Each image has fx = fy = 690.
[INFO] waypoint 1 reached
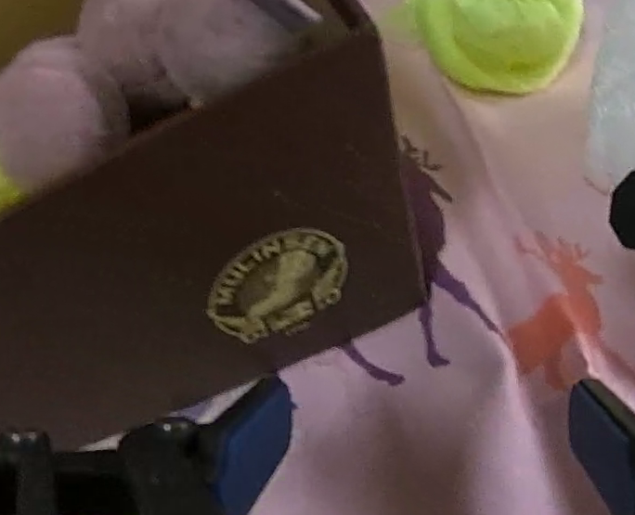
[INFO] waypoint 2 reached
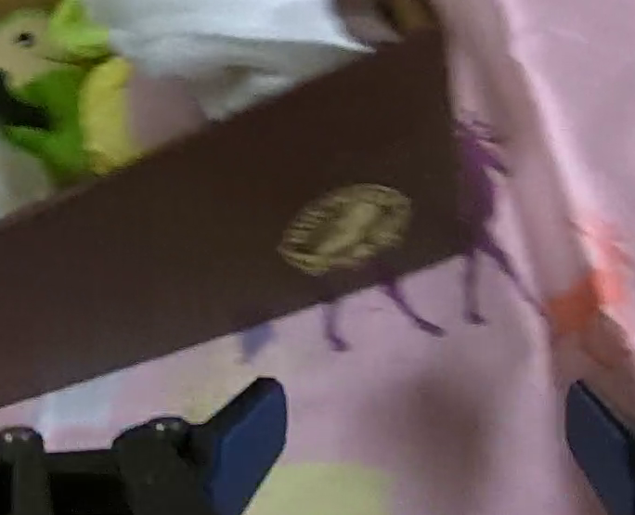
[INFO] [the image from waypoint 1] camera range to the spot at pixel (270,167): 165 mm
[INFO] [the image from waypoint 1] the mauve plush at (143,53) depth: 182 mm
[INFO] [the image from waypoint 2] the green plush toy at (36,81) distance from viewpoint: 277 mm
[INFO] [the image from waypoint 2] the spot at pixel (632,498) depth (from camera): 94 mm
